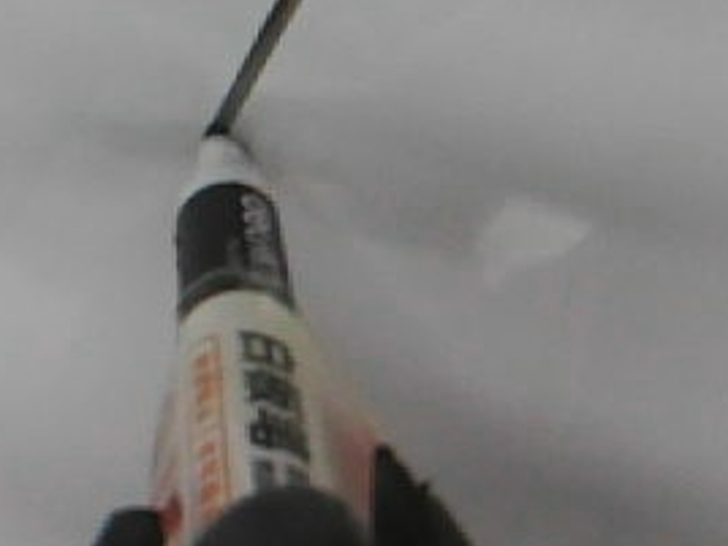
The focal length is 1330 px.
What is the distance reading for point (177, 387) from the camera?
15.2cm

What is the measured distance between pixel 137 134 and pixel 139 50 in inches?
0.63

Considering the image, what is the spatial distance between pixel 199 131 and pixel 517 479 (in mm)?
79

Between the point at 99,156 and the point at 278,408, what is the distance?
87 mm

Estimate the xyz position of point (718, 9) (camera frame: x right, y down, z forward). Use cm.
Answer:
(4.2, -3.2, 16.4)

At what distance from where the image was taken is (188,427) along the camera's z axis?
0.143m

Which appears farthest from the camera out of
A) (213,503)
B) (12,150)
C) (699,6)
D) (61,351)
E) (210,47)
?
(61,351)

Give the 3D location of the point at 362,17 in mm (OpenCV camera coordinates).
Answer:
(0, -35, 181)

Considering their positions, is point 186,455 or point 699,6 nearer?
point 186,455

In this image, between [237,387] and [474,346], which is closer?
[237,387]

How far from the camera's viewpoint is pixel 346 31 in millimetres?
183

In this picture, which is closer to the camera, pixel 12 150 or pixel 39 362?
pixel 12 150

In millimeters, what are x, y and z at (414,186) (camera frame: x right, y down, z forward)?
(7, -13, 196)

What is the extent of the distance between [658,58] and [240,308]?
0.200 feet

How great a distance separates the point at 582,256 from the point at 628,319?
12 mm

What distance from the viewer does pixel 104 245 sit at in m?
0.228

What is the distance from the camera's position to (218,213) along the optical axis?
179 mm

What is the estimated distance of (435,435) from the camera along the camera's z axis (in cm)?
22.7

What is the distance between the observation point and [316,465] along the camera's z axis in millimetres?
137

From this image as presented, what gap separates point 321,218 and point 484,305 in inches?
1.11

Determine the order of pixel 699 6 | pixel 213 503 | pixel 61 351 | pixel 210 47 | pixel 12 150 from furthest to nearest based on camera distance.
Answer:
pixel 61 351 > pixel 12 150 > pixel 210 47 > pixel 699 6 > pixel 213 503

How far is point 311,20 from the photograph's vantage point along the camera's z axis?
0.604 feet

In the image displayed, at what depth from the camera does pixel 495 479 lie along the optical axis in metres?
0.229
